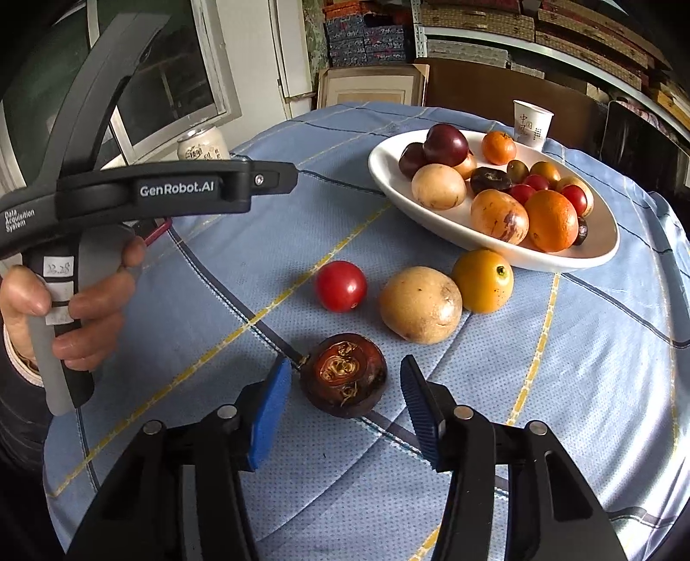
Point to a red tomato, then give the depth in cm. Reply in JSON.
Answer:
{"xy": [340, 285], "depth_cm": 14.5}

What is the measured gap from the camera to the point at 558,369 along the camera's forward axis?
11.7 cm

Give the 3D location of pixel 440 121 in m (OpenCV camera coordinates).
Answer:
(0.186, -0.344, 0.425)

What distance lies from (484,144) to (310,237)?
0.243m

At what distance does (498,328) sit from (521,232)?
0.212 ft

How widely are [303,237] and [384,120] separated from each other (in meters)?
0.383

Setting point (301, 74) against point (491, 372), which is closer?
point (491, 372)

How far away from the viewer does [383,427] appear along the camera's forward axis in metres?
0.116

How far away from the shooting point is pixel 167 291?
194mm

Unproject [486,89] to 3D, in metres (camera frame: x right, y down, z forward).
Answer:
(0.625, -0.918, 0.796)

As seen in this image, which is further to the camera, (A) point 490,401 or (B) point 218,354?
(B) point 218,354

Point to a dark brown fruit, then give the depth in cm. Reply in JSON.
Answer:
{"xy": [343, 380], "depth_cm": 11.3}

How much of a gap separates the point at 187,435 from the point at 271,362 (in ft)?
0.259

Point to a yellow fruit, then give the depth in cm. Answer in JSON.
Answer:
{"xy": [482, 281], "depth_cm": 12.5}

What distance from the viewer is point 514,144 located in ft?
0.790

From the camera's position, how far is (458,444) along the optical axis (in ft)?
0.214

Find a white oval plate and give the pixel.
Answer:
[380,172]

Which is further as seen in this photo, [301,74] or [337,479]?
[301,74]

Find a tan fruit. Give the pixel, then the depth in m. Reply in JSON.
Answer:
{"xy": [420, 304], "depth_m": 0.125}

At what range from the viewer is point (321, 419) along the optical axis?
0.396ft

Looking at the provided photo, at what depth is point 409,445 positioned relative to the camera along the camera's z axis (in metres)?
0.109

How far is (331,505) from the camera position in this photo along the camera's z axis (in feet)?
0.301
